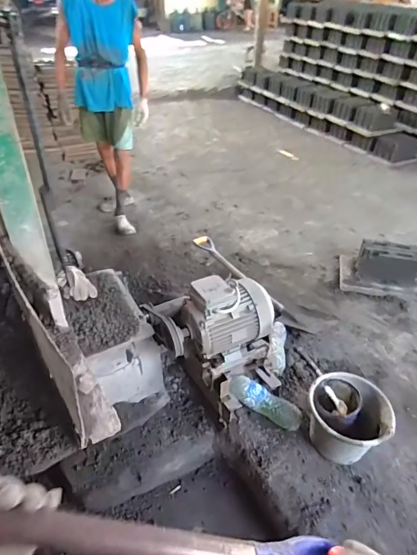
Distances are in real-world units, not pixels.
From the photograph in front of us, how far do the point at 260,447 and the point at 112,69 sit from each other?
1831 mm

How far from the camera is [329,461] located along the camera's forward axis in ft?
4.066

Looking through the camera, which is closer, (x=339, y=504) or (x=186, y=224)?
(x=339, y=504)

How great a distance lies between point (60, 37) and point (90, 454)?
1.838 m

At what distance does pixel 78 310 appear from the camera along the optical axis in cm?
127.8

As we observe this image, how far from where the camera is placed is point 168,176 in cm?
267.9

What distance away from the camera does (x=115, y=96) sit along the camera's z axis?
6.335ft

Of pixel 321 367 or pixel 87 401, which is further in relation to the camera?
pixel 321 367

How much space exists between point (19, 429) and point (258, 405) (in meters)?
0.839

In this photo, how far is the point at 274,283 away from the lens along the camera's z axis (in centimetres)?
193.8

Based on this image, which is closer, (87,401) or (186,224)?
(87,401)

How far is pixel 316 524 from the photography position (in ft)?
3.479

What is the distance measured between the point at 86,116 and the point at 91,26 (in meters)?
0.429

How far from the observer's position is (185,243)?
2.294 metres

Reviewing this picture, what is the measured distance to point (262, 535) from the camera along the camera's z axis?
122.7cm

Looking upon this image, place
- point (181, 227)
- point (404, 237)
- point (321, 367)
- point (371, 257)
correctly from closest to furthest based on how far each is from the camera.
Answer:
point (321, 367) → point (371, 257) → point (404, 237) → point (181, 227)

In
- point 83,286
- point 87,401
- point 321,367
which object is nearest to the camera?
point 87,401

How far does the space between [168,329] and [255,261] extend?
3.094ft

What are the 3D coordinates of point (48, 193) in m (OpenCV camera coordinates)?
(-0.462, -0.242, 1.089)

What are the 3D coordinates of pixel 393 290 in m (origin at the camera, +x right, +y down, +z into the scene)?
(0.902, 0.063, 1.842)

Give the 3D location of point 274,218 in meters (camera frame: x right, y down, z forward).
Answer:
(0.431, -0.384, 2.456)

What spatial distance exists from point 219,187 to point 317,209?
0.654 metres

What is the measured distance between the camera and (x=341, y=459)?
48.94 inches
